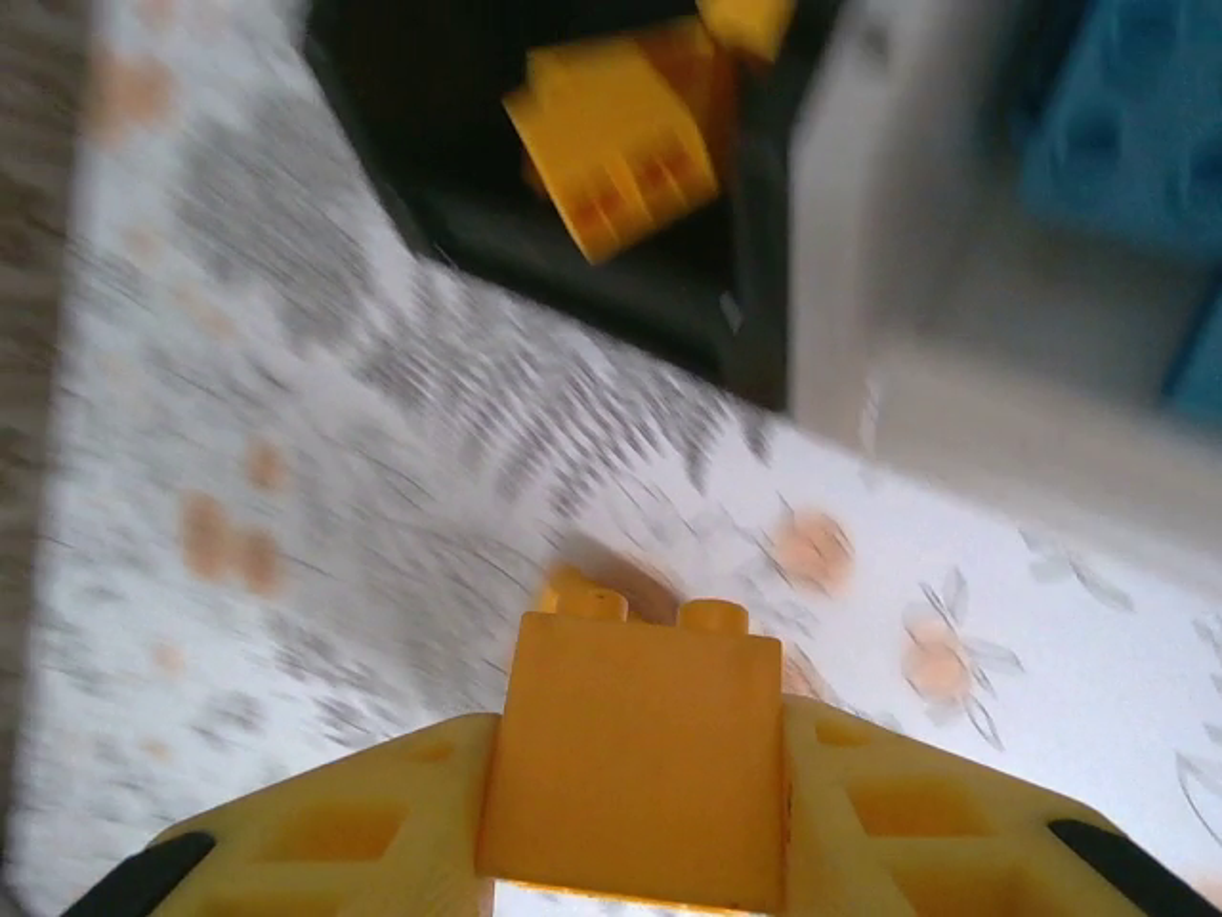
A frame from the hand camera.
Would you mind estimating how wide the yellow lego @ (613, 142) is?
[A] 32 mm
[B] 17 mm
A
